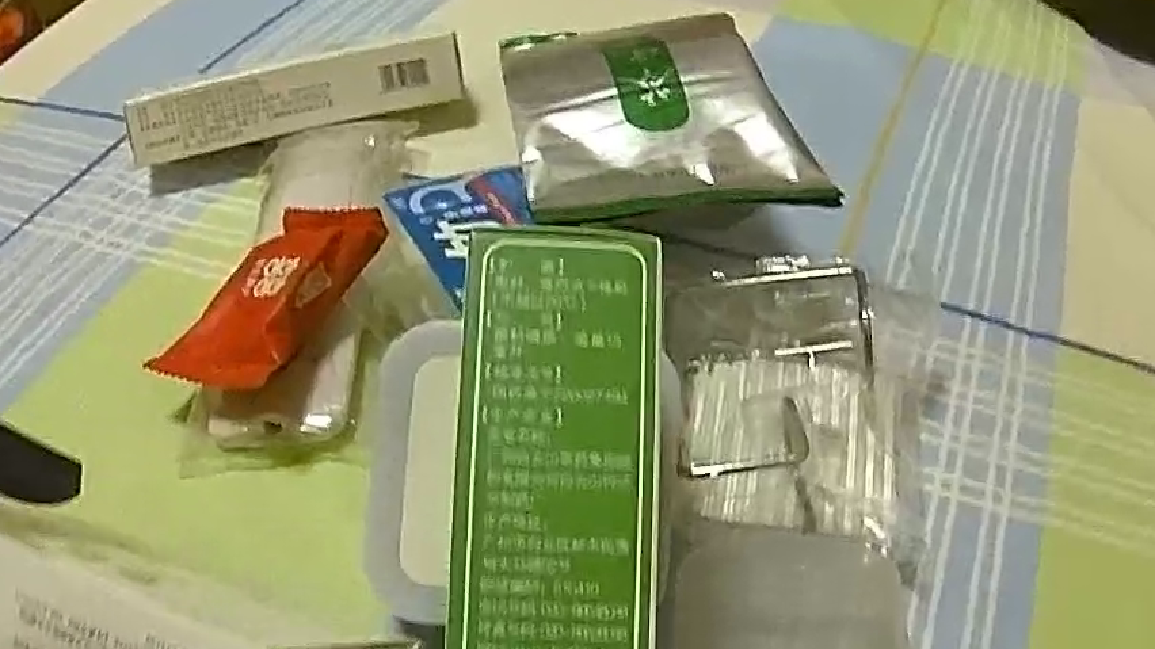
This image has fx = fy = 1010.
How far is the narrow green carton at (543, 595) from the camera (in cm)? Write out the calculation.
Real span ≈ 2.6 cm
Edge pixels: (448, 591), (658, 601)
Apparent span = √((658 − 448)² + (601 − 591)²) = 210 px
Depth = focal length × real span / apparent span = 1010 × 2.6 / 210 = 12.5 cm
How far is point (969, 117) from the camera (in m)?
0.375
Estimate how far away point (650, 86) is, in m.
0.271
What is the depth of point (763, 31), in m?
0.421
